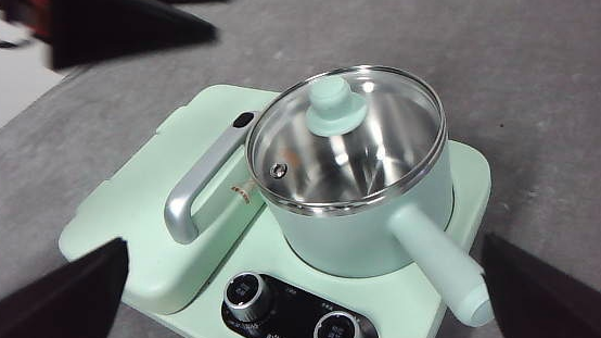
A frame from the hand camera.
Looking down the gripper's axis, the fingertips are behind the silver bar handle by 25 centimetres.
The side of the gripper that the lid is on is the right.
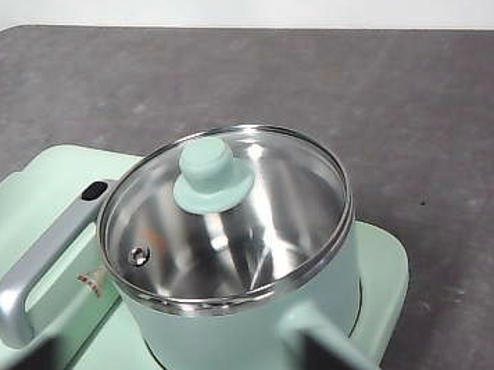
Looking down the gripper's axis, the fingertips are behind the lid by 24 centimetres.
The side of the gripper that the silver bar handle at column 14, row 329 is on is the left.
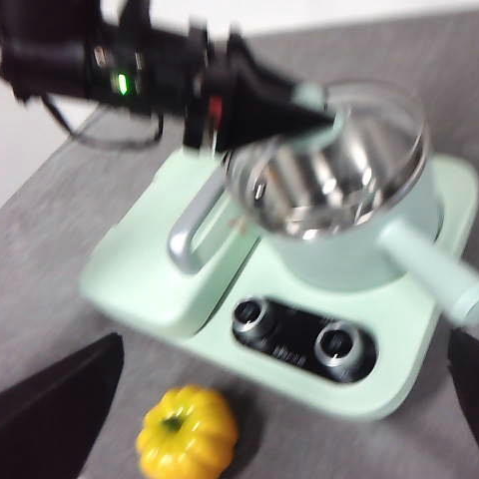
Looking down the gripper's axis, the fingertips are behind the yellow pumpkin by 17 centimetres.
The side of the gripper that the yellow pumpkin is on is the left.
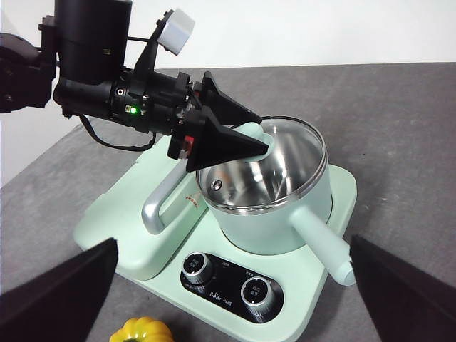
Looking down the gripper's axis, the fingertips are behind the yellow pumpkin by 17 centimetres.
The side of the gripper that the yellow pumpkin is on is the left.
